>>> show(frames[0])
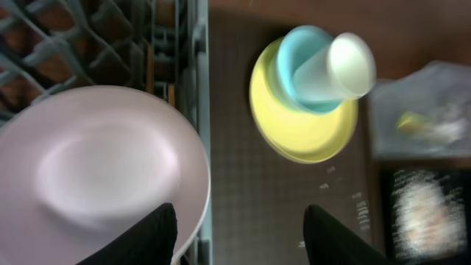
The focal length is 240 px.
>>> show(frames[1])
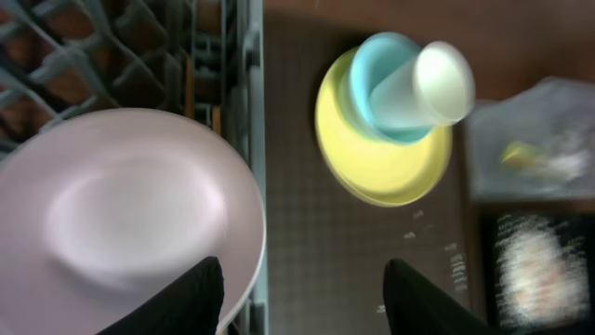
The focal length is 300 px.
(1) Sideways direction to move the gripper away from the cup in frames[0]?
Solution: left
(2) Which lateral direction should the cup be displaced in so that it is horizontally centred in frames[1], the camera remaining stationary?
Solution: left
